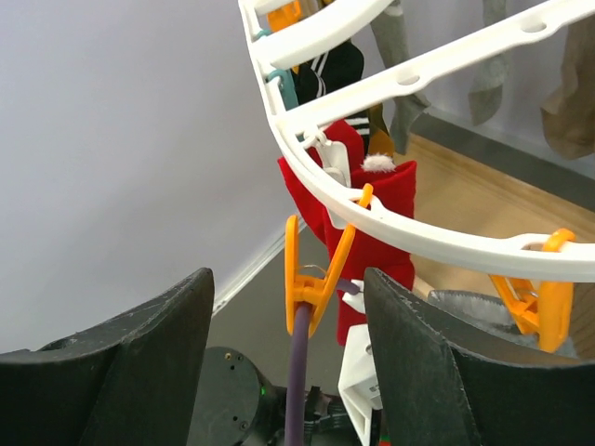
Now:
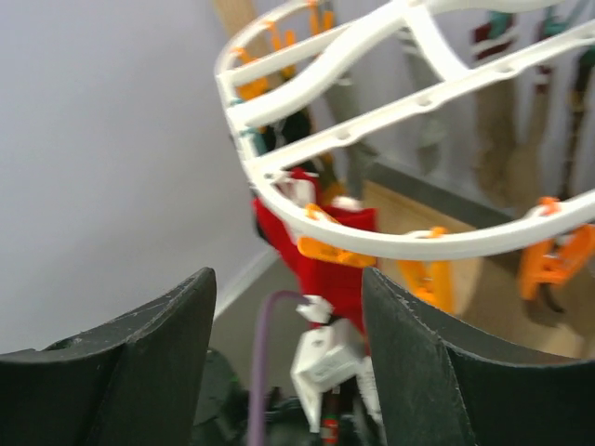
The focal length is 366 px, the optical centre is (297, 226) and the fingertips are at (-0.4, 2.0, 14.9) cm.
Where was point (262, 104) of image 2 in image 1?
[293, 38]
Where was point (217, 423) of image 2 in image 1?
[245, 445]
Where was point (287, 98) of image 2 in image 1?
[325, 30]
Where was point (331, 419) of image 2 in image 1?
[385, 441]
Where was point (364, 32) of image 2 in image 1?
out of view
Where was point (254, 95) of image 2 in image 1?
[285, 25]
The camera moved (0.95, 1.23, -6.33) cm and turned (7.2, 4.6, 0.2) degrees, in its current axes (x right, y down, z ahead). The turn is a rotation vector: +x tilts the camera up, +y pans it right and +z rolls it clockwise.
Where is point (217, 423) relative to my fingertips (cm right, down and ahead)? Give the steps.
Same point in image 1: (245, 445)
Lens distortion: small
Corrected for the turn = (245, 445) rotated by (-7.2, -4.6, -0.2) degrees = (209, 517)
Parallax in y = 517 - 423 = 94 px
Pixels from centre = 517 - 226 = 291 px
Depth = (focal length * move down - pixels from centre * move ahead) / parallax = (366 * 1.23 - 291 * (-6.33)) / 94 = (450.18 - (-1842.03)) / 94 = 2292.21 / 94 = 24.4 cm
Right of the camera ~ -5.4 cm
Down from the camera ~ 13.3 cm
Offset = (right, down, depth) - fingertips = (-5.4, 13.3, 24.4) - (-0.4, 2.0, 14.9) = (-5.0, 11.3, 9.5) cm
Is that point where the fingertips would close? no
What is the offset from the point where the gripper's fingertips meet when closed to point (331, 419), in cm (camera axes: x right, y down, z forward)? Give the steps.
Same point in image 1: (385, 441)
Lens distortion: small
Corrected for the turn = (385, 441) rotated by (-7.2, -4.6, -0.2) degrees = (362, 503)
Parallax in y = 503 - 419 = 84 px
Pixels from centre = 503 - 226 = 277 px
Depth = (focal length * move down - pixels from centre * move ahead) / parallax = (366 * 1.23 - 277 * (-6.33)) / 84 = (450.18 - (-1753.41)) / 84 = 2203.59 / 84 = 26.2 cm
Right of the camera ~ 2.5 cm
Down from the camera ~ 14.0 cm
Offset = (right, down, depth) - fingertips = (2.5, 14.0, 26.2) - (-0.4, 2.0, 14.9) = (2.9, 12.0, 11.3) cm
Is that point where the fingertips would close? no
